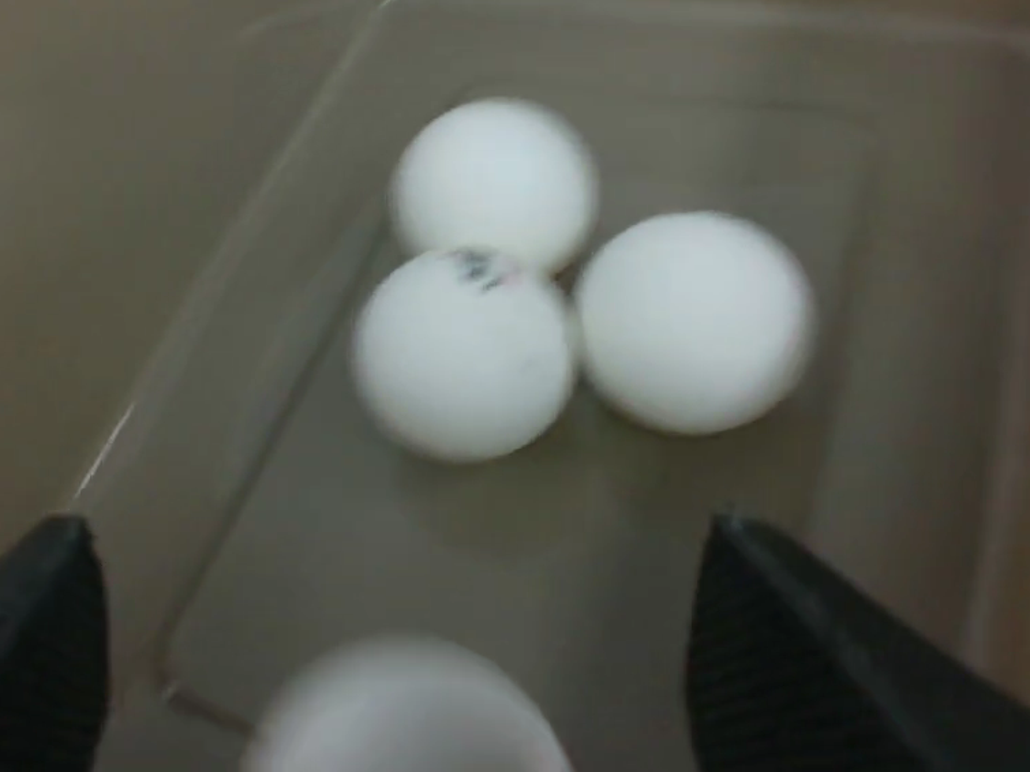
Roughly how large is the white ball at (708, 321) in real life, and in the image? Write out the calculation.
True size: about 4.2 cm
Edge pixels: (583, 337), (814, 309)
Apparent size = sqrt((814 - 583)^2 + (337 - 309)^2) = 233 px
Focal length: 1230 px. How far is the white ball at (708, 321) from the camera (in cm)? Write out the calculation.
Depth = focal length * true size / apparent size = 1230 * 4.2 / 233 = 22.2 cm
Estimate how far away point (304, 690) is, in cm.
22.7
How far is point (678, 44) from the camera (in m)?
0.30
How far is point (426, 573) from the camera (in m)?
0.24
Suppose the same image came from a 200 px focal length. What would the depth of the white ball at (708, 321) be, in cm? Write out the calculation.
Depth = focal length * true size / apparent size = 200 * 4.2 / 233 = 3.6 cm
